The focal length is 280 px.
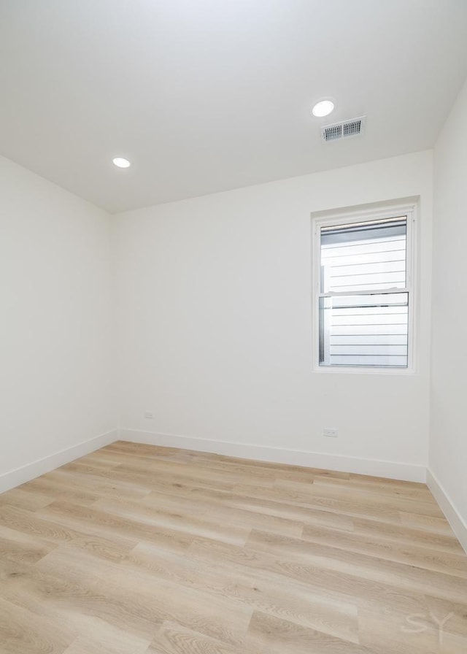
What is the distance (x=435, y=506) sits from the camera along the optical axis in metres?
2.14

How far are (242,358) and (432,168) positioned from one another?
2.42 m

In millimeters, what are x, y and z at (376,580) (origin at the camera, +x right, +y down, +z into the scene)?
(753, 1332, 1490)

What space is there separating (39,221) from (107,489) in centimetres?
258

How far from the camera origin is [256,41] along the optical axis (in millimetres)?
1527

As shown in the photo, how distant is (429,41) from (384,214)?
1325 millimetres

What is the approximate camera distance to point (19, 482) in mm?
2520

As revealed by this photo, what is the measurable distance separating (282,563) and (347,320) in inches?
82.2

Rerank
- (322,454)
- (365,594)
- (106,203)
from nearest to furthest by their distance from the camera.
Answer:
(365,594) → (322,454) → (106,203)

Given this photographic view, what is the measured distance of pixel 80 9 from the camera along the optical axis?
1.36 metres

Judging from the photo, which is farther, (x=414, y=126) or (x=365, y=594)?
(x=414, y=126)

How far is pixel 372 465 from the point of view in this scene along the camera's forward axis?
8.56ft

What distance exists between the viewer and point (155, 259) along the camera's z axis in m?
3.42

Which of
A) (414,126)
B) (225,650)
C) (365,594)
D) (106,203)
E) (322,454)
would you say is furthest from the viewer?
(106,203)

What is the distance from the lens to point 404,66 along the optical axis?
167 cm

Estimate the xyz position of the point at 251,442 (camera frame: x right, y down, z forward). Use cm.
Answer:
(19, 123, 302)

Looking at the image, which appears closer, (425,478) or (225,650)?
(225,650)

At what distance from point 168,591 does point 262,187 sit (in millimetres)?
3253

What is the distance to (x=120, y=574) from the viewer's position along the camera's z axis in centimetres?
155

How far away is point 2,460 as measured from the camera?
2.42 metres

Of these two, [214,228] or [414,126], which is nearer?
[414,126]

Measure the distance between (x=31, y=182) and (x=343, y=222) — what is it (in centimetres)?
305

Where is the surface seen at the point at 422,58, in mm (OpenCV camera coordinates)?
(1078, -1531, 1615)
